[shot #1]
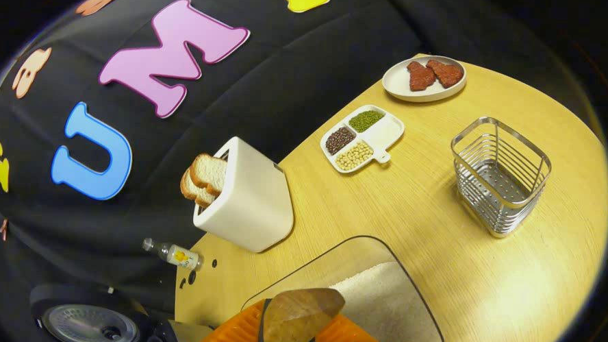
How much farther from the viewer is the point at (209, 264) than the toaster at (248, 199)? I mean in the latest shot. 0.188 m.
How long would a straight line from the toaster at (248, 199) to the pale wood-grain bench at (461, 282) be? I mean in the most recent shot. 0.323 m.
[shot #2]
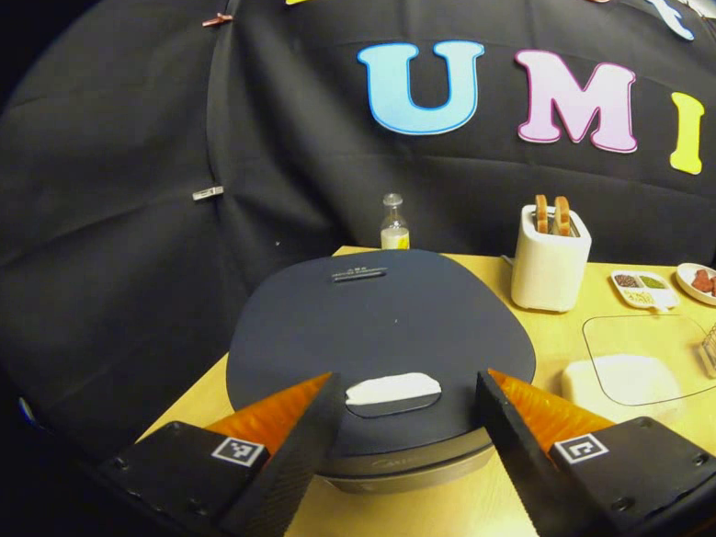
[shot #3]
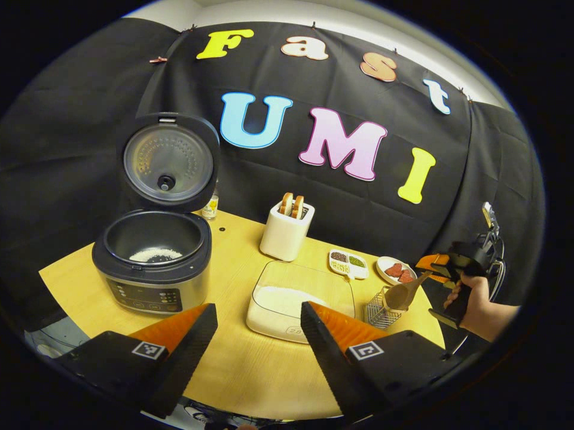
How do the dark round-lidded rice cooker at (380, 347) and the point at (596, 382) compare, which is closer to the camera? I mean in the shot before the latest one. The dark round-lidded rice cooker at (380, 347).
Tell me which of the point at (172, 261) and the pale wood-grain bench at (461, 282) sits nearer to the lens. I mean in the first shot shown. The pale wood-grain bench at (461, 282).
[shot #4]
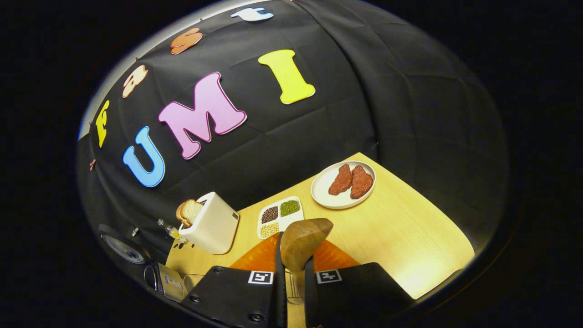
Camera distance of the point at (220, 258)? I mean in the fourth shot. 0.361 m.
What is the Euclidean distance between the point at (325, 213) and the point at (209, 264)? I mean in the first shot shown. 0.392 m.
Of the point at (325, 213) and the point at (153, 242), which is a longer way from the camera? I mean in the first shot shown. The point at (153, 242).
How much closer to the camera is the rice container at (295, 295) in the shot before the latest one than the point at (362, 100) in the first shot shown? 0.098 m.
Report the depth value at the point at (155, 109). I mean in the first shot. 0.463 m.
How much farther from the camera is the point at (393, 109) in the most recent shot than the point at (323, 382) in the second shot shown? 0.381 m.
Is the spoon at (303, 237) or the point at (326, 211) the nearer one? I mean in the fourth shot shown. The spoon at (303, 237).
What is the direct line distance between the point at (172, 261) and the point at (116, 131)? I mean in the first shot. 0.451 m.
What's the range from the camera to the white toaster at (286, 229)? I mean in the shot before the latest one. 0.558 m.
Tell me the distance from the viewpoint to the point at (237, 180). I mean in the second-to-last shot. 0.834 m.
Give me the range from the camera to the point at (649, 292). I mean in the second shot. 0.401 m.
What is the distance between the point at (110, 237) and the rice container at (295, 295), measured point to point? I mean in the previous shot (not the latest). 0.434 m.
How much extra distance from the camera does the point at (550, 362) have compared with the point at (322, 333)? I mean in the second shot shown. 0.136 m.
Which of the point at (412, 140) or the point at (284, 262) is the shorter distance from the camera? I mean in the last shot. The point at (284, 262).
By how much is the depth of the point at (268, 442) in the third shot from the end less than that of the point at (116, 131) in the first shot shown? 0.343 m.
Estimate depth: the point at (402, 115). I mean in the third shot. 0.678 m.
